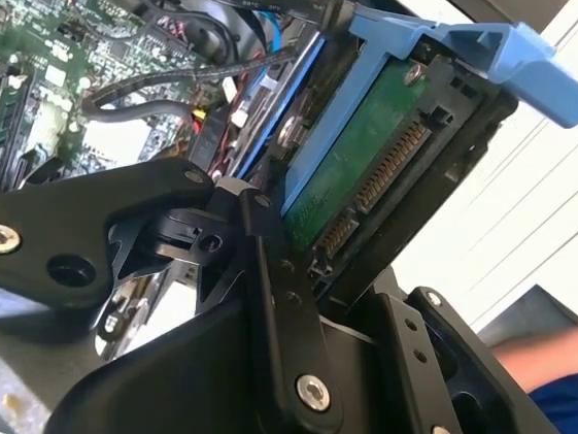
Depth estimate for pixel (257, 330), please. 7.6 cm.
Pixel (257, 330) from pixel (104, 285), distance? 2.8 cm.
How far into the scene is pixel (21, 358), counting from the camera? 6.2 cm.
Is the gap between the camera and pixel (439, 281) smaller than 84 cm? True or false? True.
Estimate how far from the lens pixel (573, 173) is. 37.8 cm.
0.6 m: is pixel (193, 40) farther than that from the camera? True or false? False.
